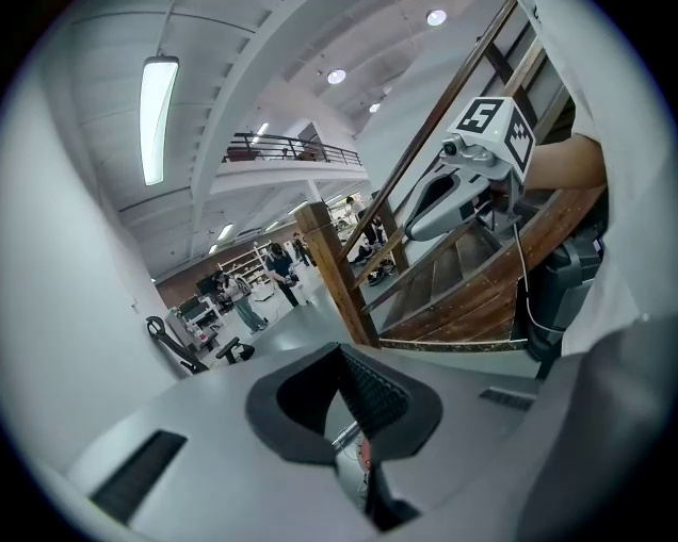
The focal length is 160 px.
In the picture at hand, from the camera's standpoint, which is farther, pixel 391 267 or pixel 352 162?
pixel 352 162

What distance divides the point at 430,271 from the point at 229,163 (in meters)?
3.35

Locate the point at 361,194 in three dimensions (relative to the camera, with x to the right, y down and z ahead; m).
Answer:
(0.925, -3.092, 6.052)

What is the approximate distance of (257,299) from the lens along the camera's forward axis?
523.3cm

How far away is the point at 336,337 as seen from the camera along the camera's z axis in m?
1.77

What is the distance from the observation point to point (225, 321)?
4.77 m

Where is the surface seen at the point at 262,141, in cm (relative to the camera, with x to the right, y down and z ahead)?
(-179.4, -306.0, 293.3)

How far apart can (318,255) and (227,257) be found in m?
6.23

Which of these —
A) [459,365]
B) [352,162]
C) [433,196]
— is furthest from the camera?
[352,162]

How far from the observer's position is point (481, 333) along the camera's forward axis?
2.706 ft

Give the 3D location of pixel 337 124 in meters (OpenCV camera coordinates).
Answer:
(-0.060, -6.281, 5.391)

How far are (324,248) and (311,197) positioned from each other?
3.33 metres

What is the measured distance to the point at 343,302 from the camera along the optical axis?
114.0 centimetres

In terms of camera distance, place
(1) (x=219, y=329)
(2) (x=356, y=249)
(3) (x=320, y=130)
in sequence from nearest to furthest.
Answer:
(2) (x=356, y=249) → (1) (x=219, y=329) → (3) (x=320, y=130)

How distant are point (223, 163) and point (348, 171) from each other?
4.12 meters

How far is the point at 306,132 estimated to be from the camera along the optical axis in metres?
4.94

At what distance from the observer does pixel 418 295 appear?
1255 millimetres

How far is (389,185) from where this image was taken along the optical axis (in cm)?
66.8

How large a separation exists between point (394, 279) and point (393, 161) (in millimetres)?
1693

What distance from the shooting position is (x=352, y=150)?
19.773 feet

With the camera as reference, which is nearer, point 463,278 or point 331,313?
point 463,278

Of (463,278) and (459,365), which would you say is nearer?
(463,278)

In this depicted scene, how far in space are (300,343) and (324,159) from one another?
17.765ft
